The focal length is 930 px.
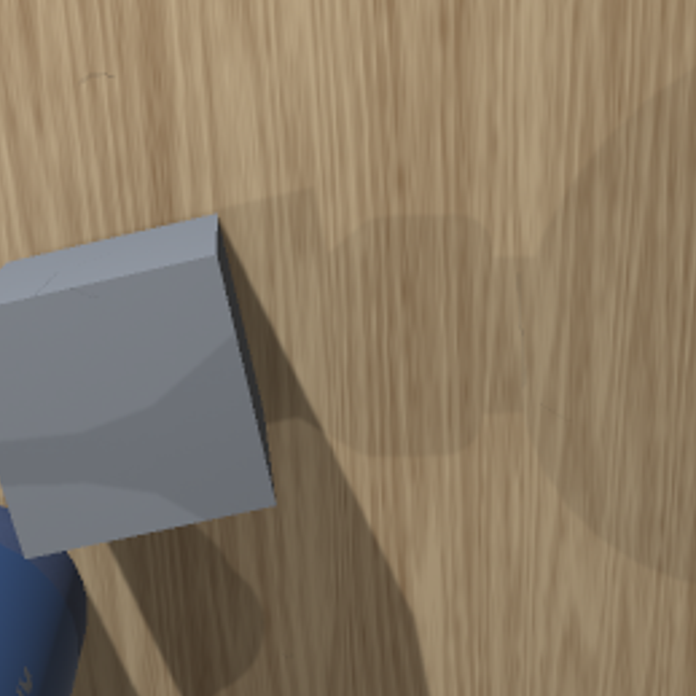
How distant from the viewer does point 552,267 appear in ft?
0.648

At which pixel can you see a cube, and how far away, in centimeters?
(116, 388), 14.7 centimeters

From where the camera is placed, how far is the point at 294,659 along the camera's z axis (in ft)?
0.710

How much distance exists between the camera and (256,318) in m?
0.192

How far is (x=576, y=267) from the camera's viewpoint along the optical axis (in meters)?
0.198
